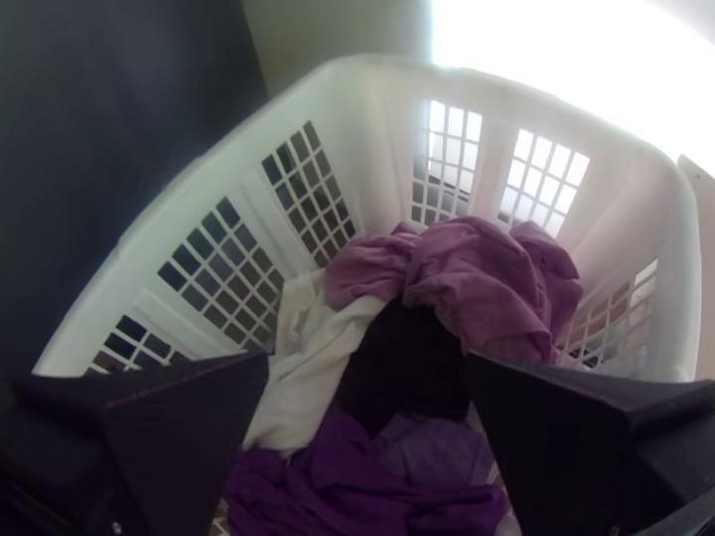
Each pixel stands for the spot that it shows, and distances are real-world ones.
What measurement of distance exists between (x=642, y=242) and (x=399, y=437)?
12.47 inches

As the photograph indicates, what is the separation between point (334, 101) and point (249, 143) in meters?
0.116

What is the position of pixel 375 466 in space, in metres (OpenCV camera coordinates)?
(0.017, 0.195, 0.298)

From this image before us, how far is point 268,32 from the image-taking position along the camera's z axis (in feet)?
2.248

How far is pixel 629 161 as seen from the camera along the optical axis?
0.751ft

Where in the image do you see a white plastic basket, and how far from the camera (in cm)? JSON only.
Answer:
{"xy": [382, 139], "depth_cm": 39.8}

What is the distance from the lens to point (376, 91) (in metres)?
0.354

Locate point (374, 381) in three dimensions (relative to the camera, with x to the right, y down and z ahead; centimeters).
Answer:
(1.8, 12.1, 35.0)

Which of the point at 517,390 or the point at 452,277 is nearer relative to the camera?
the point at 517,390

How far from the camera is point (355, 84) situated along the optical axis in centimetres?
35.1

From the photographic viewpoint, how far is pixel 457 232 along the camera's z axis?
348 millimetres

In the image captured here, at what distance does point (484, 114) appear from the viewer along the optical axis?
12.09 inches

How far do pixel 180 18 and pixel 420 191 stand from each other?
2.205 feet

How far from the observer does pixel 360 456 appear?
304 millimetres

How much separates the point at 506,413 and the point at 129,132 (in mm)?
828

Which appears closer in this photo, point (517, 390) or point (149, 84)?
point (517, 390)

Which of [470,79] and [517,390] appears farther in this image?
[470,79]

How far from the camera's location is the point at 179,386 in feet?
0.199
